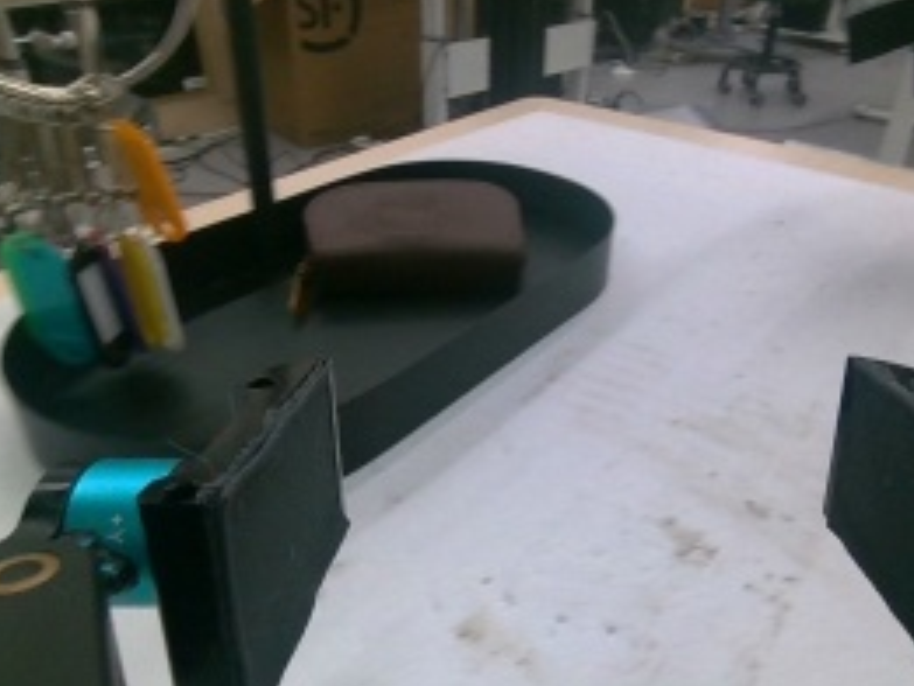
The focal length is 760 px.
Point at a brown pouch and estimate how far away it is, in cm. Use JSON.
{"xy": [411, 239], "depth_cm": 36.0}
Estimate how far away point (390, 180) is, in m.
0.436
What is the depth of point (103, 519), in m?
0.081
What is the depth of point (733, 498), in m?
0.260
